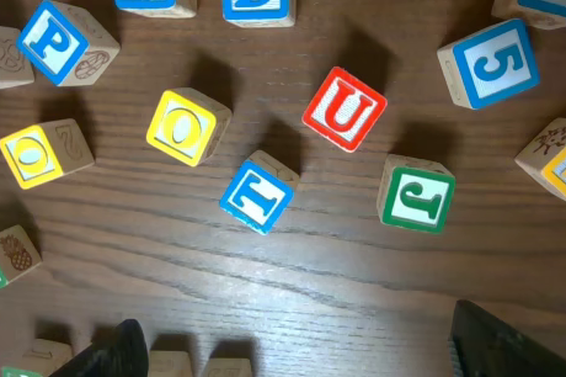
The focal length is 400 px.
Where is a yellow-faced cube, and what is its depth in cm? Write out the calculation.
Location: (47, 153)
Endpoints: (35, 124), (56, 178)
Size in pixels = sqrt((56 - 35)**2 + (178 - 124)**2) = 58 px
Actual size ~ 3.0 cm
Depth = focal length * actual size / size in pixels = 400 * 3.0 / 58 = 20.7 cm
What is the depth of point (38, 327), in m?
0.287
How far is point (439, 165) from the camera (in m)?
0.205
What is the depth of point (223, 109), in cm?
21.5
